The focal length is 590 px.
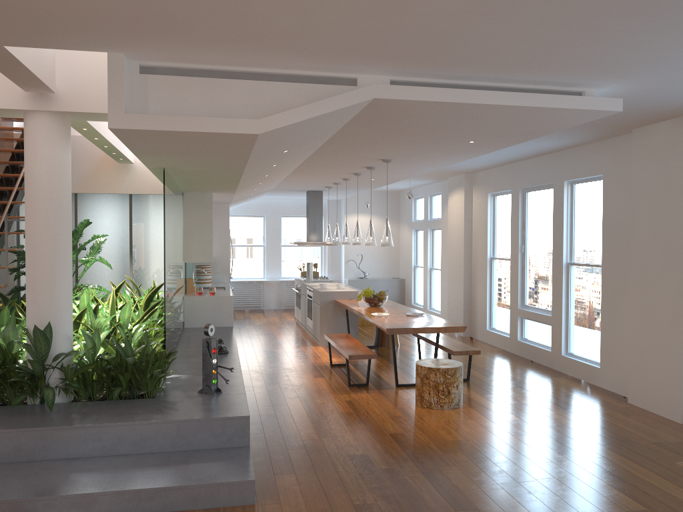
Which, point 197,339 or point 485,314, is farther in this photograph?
point 485,314

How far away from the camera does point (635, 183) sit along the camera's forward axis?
227 inches

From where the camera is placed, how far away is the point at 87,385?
4.55 m

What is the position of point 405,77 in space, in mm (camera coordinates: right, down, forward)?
(426, -1197, 3953)

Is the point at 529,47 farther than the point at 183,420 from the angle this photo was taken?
No

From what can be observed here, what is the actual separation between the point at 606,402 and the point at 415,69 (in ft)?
13.2

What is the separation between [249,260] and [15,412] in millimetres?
9399

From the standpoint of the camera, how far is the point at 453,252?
1023 cm

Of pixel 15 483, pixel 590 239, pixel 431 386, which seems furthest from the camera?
pixel 590 239

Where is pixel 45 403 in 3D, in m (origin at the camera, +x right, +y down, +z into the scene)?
(-2.10, 1.05, 4.20)

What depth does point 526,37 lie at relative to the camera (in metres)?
3.18

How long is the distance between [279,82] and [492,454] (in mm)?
3105

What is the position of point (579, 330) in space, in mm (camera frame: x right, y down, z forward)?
(2823, 881, 7003)

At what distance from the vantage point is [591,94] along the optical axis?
4.25 m

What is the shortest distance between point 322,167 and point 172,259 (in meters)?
2.26

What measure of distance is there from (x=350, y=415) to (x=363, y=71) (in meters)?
3.11

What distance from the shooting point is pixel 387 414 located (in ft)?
18.0

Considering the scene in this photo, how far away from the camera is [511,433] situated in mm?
4956

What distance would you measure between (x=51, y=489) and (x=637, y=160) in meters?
5.60

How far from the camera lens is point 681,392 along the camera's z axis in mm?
5205

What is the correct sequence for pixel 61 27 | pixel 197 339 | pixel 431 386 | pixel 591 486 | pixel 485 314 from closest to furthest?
pixel 61 27
pixel 591 486
pixel 431 386
pixel 197 339
pixel 485 314

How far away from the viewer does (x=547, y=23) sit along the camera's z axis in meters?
2.96
